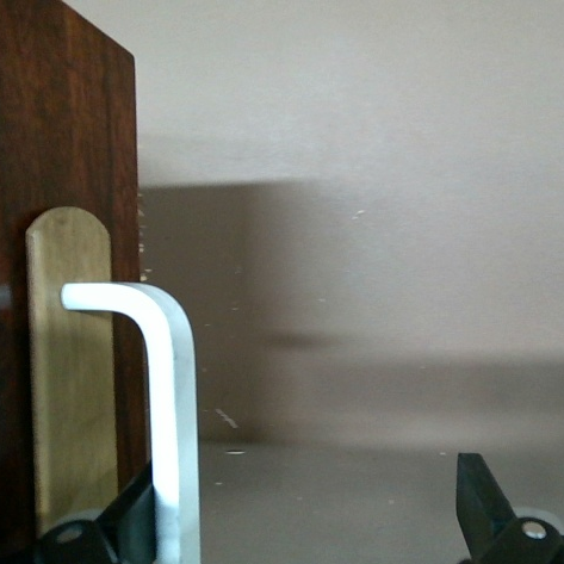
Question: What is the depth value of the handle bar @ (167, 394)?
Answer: approx. 12.0 centimetres

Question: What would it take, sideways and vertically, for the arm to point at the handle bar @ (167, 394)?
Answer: 3.8 centimetres left / 3.9 centimetres up

